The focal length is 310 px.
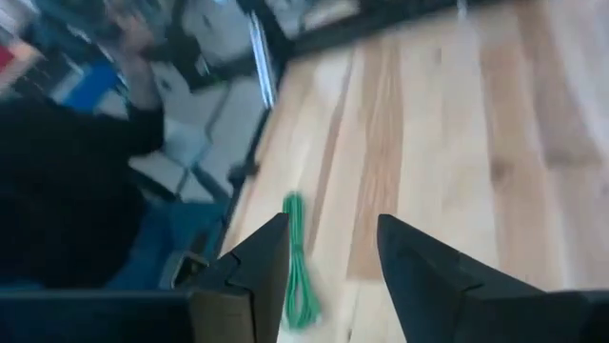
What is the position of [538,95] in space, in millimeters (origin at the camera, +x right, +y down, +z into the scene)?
(234, -77, 306)

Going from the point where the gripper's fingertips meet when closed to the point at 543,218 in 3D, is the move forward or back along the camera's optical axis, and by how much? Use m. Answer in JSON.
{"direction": "forward", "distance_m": 0.138}

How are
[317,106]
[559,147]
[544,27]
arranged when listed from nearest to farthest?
[559,147] → [544,27] → [317,106]

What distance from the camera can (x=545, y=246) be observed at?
23.7cm

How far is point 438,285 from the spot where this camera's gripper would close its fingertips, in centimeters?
4.7

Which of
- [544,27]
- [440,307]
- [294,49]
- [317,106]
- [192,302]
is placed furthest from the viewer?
[294,49]

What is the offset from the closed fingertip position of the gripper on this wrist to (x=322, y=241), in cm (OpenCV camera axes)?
(0.8, 5.7, 23.2)

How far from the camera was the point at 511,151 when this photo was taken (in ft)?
0.95

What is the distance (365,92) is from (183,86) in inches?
18.55

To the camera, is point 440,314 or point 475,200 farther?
point 475,200

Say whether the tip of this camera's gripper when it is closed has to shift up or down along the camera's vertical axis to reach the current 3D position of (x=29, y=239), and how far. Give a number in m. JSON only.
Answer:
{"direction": "down", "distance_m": 0.110}

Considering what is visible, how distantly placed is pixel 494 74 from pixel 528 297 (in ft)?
1.23

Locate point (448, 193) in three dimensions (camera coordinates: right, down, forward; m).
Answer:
(0.139, 0.020, 0.298)

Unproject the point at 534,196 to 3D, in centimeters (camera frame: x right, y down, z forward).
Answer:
(19.5, 2.0, 25.9)

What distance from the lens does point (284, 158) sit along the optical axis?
0.45 metres

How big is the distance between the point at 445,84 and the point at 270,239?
0.36 meters

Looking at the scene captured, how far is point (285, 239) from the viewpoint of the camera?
0.09 m

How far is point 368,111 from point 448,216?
18.4 cm

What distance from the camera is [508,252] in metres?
0.25

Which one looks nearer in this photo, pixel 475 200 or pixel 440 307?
pixel 440 307

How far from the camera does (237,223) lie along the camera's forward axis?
42.4 cm

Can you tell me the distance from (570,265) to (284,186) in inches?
11.73

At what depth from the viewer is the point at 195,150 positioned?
77.6 cm

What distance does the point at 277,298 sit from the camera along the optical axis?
8.2cm

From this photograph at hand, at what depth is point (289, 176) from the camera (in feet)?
1.39

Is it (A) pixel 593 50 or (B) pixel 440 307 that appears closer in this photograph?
(B) pixel 440 307

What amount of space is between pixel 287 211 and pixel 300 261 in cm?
6.8
